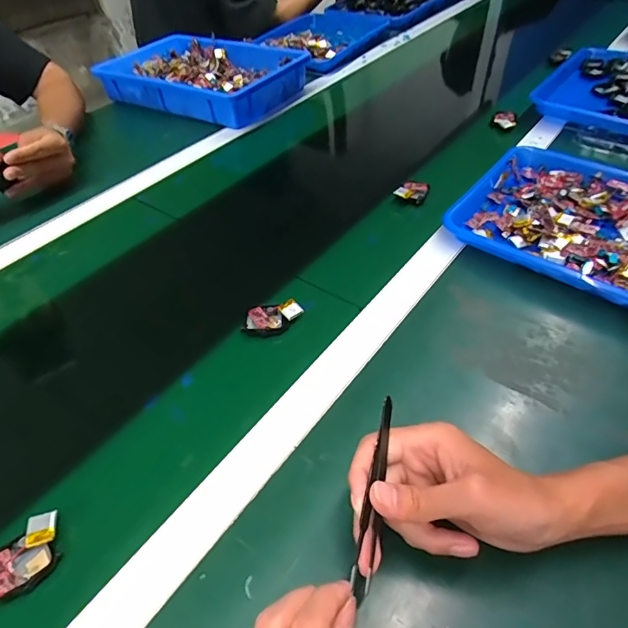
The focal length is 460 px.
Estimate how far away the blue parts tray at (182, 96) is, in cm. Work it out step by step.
Edge pixels: (95, 65), (299, 93)
True size across the view ~ 41.2 cm
Size in pixels = sqrt((299 - 95)**2 + (93 - 65)**2) = 206 px
Depth = focal length * true size / size in pixels = 460 * 41.2 / 206 = 92.0 cm
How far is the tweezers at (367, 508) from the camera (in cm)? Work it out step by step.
Edge pixels: (390, 397), (355, 594)
True size across the view ~ 12.7 cm
Size in pixels = sqrt((390 - 355)**2 + (594 - 397)**2) = 200 px
Depth = focal length * true size / size in pixels = 460 * 12.7 / 200 = 29.2 cm
